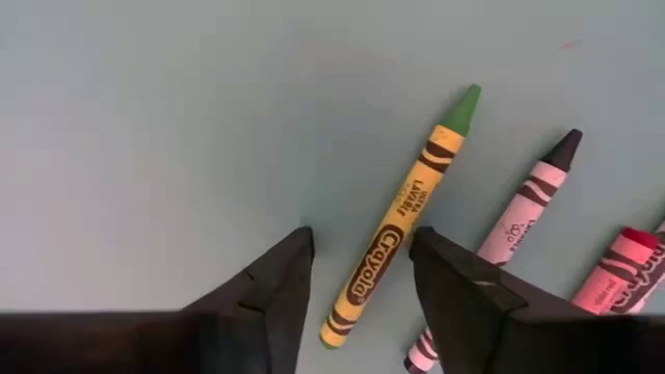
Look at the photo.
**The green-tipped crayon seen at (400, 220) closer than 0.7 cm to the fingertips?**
Nope.

